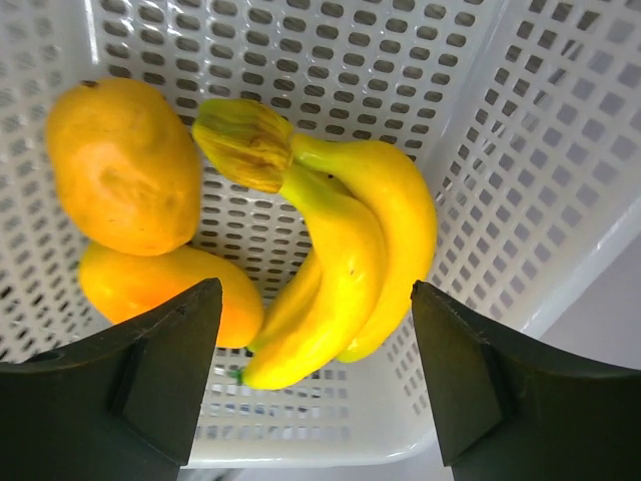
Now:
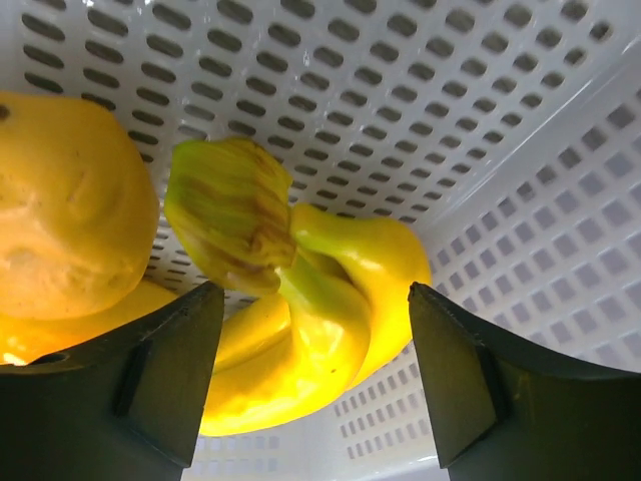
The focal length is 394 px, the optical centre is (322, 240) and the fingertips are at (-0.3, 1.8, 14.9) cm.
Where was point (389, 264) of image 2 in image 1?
[382, 177]
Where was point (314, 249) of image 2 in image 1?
[315, 167]
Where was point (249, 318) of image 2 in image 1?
[300, 274]
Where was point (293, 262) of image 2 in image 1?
[290, 163]
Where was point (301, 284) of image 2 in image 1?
[302, 186]
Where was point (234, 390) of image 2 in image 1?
[288, 330]
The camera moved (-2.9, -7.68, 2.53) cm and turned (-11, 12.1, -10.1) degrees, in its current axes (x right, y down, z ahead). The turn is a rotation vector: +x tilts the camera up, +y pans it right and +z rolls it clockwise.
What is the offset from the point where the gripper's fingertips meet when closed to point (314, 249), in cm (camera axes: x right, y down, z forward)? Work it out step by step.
Same point in image 1: (315, 167)
Lens distortion: small
With the camera's turn undone = (315, 167) rotated by (11, -12.1, 10.1) degrees = (249, 74)
Disparity in y = 74 - 249 = -175 px
Pixels from centre = 74 - 240 = -166 px
Depth = (focal length * move down - pixels from centre * move ahead) / disparity = (394 * (-7.68) - (-166) * 2.53) / (-175) = (-3025.92 - (-419.98)) / (-175) = -2605.94 / (-175) = 14.9 cm
Right of the camera = (x - centre x) * depth / focal length = (314 - 322) * 14.9 / 394 = -0.3 cm
Down from the camera = (y - centre y) * depth / focal length = (249 - 240) * 14.9 / 394 = 0.3 cm
Offset = (right, down, depth) - fingertips = (-0.3, 0.3, 14.9) - (-0.3, 1.8, 14.9) = (0.0, -1.5, 0.0) cm
Between the fingers? maybe
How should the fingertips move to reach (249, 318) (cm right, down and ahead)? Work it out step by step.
Same point in image 1: (300, 274)
Lens distortion: small
With the camera's turn undone = (300, 274) rotated by (11, -12.1, 10.1) degrees = (215, 186)
Disparity in y = 186 - 318 = -132 px
Pixels from centre = 186 - 240 = -54 px
Depth = (focal length * move down - pixels from centre * move ahead) / disparity = (394 * (-7.68) - (-54) * 2.53) / (-132) = (-3025.92 - (-136.62)) / (-132) = -2889.3 / (-132) = 21.9 cm
Right of the camera = (x - centre x) * depth / focal length = (249 - 322) * 21.9 / 394 = -4.1 cm
Down from the camera = (y - centre y) * depth / focal length = (318 - 240) * 21.9 / 394 = 4.3 cm
Offset = (right, down, depth) - fingertips = (-4.1, 4.3, 21.9) - (-0.3, 1.8, 14.9) = (-3.8, 2.5, 7.0) cm
Between the fingers? no
